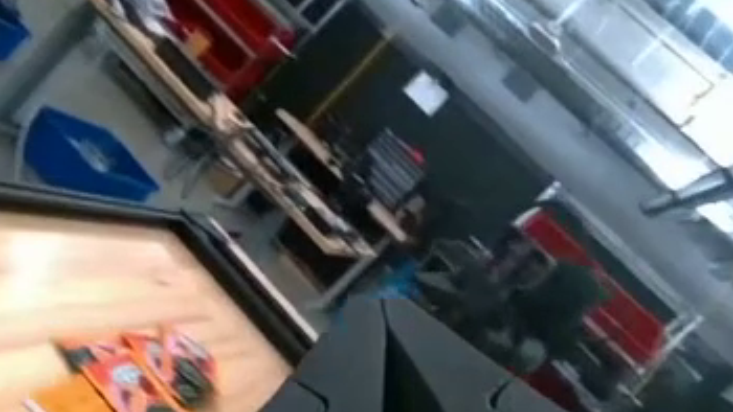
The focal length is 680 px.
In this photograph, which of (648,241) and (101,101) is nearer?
(101,101)

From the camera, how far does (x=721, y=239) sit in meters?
4.655

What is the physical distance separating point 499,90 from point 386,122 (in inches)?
32.84

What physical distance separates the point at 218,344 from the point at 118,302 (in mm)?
131

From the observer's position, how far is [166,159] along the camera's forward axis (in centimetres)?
395.0

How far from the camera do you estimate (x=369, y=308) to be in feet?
0.324

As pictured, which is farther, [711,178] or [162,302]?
[711,178]

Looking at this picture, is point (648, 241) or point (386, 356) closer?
point (386, 356)

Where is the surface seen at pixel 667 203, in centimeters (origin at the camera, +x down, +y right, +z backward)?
(-1.3, 200.3, -467.3)

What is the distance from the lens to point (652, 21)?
173.35 inches

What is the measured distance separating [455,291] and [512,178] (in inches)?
172.99

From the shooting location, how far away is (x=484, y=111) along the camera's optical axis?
194.01 inches

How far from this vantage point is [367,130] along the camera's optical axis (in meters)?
4.982

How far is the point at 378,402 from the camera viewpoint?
0.071 metres

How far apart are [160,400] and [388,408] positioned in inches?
16.62

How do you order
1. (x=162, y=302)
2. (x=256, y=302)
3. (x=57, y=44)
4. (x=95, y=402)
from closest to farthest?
1. (x=95, y=402)
2. (x=162, y=302)
3. (x=256, y=302)
4. (x=57, y=44)

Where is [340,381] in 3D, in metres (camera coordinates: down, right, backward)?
(0.019, -0.003, -0.074)

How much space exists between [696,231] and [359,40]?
268.9cm

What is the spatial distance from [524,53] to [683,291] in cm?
193.2

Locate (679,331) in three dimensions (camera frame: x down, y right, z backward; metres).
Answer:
(0.829, 2.053, -4.588)

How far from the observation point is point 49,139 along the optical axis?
2.759 metres

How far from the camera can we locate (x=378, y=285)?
179.77 inches

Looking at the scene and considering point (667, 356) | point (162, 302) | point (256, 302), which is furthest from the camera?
point (667, 356)
